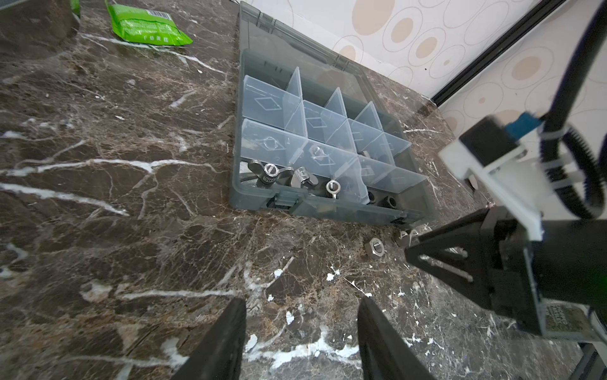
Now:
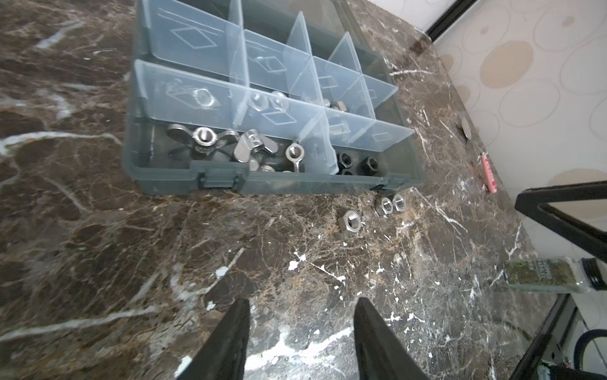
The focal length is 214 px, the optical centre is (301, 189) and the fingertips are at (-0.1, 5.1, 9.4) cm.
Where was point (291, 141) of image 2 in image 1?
[329, 178]
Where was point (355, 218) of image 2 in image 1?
[379, 244]
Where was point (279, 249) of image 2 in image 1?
[319, 262]
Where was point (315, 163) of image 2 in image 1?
[347, 196]
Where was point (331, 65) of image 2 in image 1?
[358, 124]
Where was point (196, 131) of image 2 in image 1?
[265, 166]
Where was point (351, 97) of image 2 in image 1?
[373, 148]
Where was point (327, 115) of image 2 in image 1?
[359, 160]
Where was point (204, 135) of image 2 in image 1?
[270, 169]
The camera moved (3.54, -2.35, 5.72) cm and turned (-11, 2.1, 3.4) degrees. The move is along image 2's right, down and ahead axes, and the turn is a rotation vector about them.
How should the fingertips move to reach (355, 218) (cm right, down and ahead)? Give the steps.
In image 1: (379, 244)
Lens distortion: small, but non-square pixels can throw off triangulation
Depth ≈ 24.3 cm
Right of the camera ≈ 6.2 cm
Down from the camera ≈ 3.1 cm
From the fingertips = (right, down, depth) - fingertips = (6.2, 3.1, 24.3) - (-0.1, 5.1, 9.4) = (6.3, -2.0, 14.9) cm
If I closed now, would that point be between the fingertips? no
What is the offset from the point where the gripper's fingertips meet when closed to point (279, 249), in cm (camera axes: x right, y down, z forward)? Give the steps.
In image 1: (319, 262)
Lens distortion: small
Corrected for the turn = (319, 262) rotated by (11, -2.1, -3.4) degrees = (313, 217)
Shift in x = 313 - 279 = 34 px
Pixels from centre = 313 - 301 = 12 px
Depth = (focal length * move right - pixels from centre * move ahead) / shift = (214 * 3.54 - 12 * 5.72) / 34 = (757.56 - 68.64) / 34 = 688.92 / 34 = 20.3 cm
Right of the camera ≈ -2.1 cm
Down from the camera ≈ 5.3 cm
From the fingertips = (right, down, depth) - fingertips = (-2.1, 5.3, 20.3) - (-0.1, 5.1, 9.4) = (-2.0, 0.2, 10.9) cm
If I closed now, would that point be between the fingertips? no
